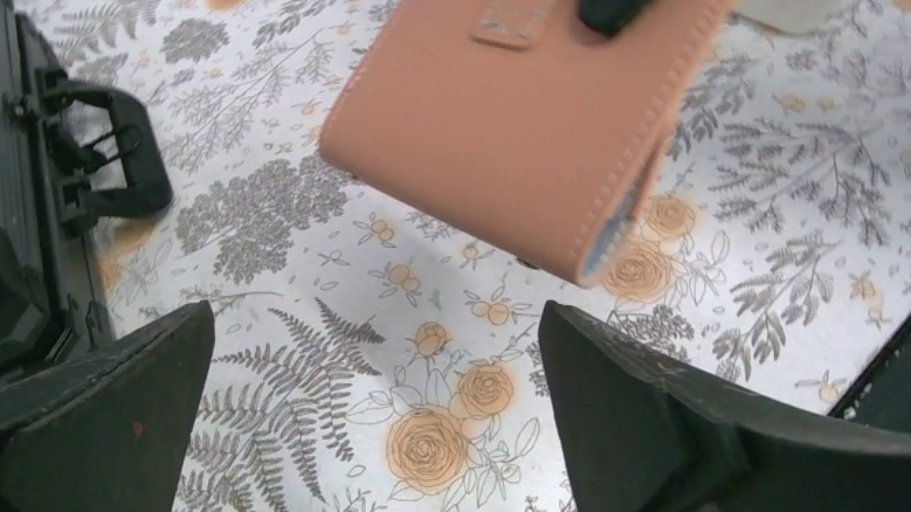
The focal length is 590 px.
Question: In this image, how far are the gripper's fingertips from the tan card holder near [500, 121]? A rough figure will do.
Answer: Around 6 centimeters

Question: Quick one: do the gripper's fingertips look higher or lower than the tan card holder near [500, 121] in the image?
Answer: Lower

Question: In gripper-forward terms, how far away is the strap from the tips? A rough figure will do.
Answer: Around 6 centimeters

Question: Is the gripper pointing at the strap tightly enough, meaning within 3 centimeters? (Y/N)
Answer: N

